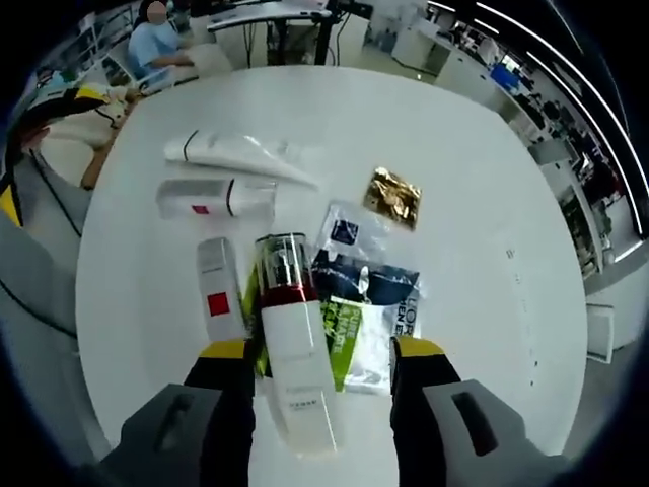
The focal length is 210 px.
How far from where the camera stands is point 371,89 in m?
0.34

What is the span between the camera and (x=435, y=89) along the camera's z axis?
42.2 cm

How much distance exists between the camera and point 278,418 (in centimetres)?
13.3

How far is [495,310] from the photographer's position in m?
0.20

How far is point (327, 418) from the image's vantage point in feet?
0.35

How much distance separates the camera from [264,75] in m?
0.32

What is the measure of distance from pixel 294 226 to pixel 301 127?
15.3cm

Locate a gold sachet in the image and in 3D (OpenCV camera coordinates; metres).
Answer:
(393,195), at (0.083, -0.057, 0.231)

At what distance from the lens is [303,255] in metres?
0.16

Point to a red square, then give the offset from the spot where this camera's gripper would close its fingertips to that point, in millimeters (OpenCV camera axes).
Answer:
(218,303), offset (-83, -14, 8)

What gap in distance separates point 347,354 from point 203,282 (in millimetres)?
126

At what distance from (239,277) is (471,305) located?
24.4 cm

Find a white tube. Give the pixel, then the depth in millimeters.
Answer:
(237, 154), 199 millimeters

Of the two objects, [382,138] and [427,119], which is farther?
[427,119]

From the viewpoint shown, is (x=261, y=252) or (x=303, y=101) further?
(x=303, y=101)

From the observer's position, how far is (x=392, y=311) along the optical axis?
0.18 metres

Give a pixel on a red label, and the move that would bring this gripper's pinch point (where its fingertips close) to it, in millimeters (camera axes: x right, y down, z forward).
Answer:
[201,210], offset (-123, -88, 50)

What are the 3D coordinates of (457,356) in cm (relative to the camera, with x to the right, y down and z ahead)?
(14.4, 11.7, 17.0)

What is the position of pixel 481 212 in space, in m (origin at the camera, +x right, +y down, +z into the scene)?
(0.237, -0.048, 0.252)

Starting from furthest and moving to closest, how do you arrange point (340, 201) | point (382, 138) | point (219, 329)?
point (382, 138), point (340, 201), point (219, 329)

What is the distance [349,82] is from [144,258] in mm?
446
